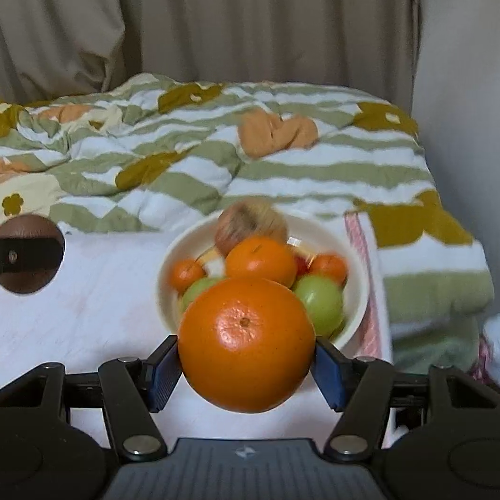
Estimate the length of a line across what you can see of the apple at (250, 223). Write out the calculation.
Actual size ≈ 6.7 cm
Opposite edges: (215, 231), (283, 216)
Size in the image = sqrt((283 - 215)^2 + (231 - 216)^2) = 70 px
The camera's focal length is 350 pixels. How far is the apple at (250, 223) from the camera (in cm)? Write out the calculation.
Depth = focal length * actual size / size in the image = 350 * 6.7 / 70 = 33.5 cm
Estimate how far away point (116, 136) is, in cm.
98.3
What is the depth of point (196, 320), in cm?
12.2
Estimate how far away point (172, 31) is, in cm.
116.0
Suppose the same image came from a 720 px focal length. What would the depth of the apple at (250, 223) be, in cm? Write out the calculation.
Depth = focal length * actual size / size in the image = 720 * 6.7 / 70 = 68.9 cm
